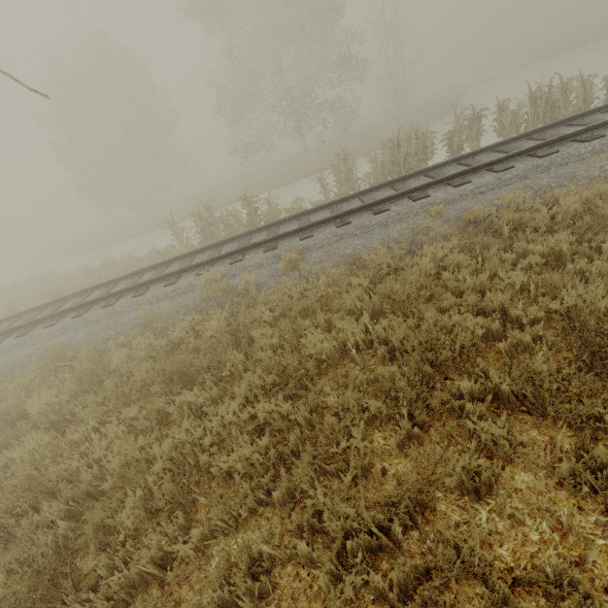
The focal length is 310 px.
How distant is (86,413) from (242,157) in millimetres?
29172

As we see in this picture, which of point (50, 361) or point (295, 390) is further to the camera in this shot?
point (50, 361)

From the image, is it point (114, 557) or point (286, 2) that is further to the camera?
point (286, 2)

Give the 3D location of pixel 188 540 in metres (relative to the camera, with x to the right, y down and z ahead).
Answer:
(-1.11, 2.27, 3.00)

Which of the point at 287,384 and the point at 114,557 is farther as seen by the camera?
the point at 287,384

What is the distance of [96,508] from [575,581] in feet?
14.0

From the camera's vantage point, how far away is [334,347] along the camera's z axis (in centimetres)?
479

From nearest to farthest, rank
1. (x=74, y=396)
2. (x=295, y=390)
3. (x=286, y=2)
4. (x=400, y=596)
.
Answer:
(x=400, y=596) < (x=295, y=390) < (x=74, y=396) < (x=286, y=2)

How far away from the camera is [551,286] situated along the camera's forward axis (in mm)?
4329

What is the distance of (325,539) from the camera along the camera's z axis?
2.87 metres

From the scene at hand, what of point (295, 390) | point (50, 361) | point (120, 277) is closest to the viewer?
point (295, 390)

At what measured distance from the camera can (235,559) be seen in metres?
2.97

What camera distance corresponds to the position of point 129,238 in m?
25.5

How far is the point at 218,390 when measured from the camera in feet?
15.5

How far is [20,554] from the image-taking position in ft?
10.9

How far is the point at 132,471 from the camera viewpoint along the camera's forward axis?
377 cm

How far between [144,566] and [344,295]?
169 inches

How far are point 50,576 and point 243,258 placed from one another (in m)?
6.60

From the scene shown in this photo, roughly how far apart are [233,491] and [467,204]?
6.97 m

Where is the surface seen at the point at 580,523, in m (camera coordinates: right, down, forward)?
(2.11, 1.68, 2.40)

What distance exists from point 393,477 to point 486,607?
44.2 inches

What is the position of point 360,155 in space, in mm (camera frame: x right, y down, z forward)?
(3925, -10241, 21445)

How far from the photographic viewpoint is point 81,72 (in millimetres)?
27462
